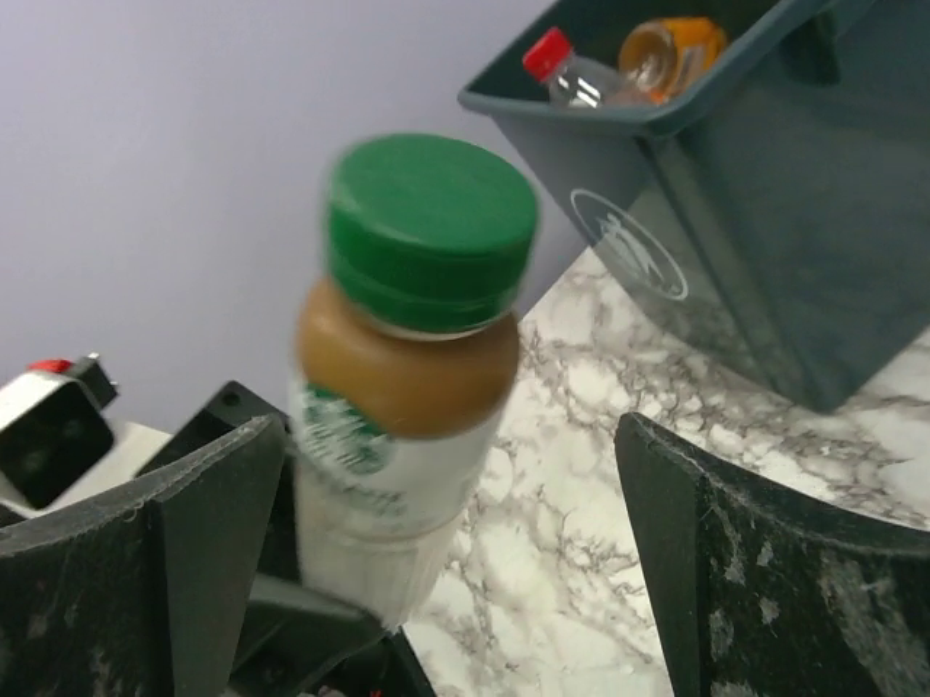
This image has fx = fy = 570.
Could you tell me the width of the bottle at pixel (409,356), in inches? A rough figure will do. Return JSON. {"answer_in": 2}
